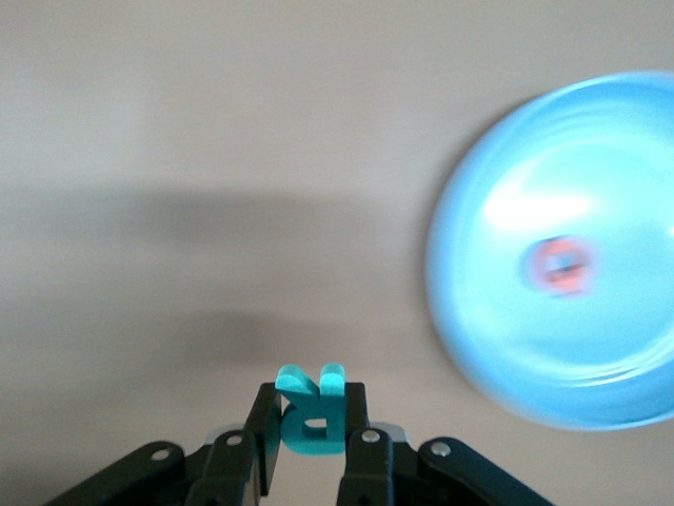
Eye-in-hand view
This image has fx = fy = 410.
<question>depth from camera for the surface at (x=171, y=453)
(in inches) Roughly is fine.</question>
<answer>Along the camera's viewing axis, the surface at (x=171, y=453) is 4in out.</answer>
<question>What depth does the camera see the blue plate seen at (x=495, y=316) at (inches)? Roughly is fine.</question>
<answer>The blue plate seen at (x=495, y=316) is at a depth of 10in.</answer>
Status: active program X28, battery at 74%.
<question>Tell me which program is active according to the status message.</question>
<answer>The active program is X28.</answer>
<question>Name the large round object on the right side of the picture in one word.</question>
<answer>Plate</answer>
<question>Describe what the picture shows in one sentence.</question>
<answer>A black gripper holds a small teal object above a pale surface, with a shiny blue plate holding a small reddish item on the right.</answer>
